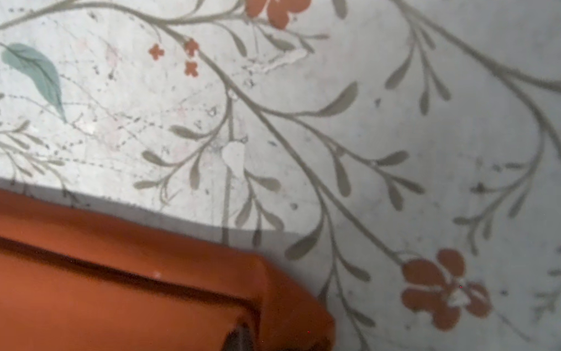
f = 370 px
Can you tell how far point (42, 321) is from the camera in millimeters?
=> Roughly 116 mm
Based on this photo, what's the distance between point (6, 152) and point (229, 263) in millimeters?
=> Roughly 79 mm
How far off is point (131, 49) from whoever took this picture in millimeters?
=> Roughly 98 mm
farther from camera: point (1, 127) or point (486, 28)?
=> Point (1, 127)
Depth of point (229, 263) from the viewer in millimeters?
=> Roughly 100 mm
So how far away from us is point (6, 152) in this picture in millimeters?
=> Roughly 114 mm
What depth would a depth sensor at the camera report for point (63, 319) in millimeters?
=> Roughly 114 mm
